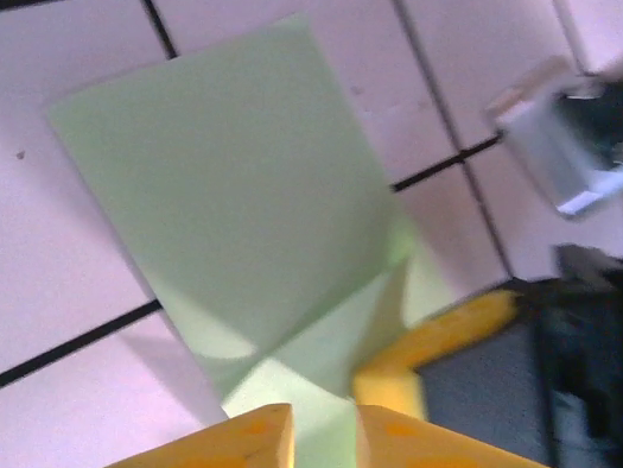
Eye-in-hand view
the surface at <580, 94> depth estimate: 4.6 inches
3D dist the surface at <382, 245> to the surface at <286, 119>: 2.4 inches
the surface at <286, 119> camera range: 6.9 inches
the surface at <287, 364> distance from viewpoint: 6.4 inches
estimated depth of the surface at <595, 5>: 10.0 inches
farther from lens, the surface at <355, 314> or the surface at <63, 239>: the surface at <355, 314>
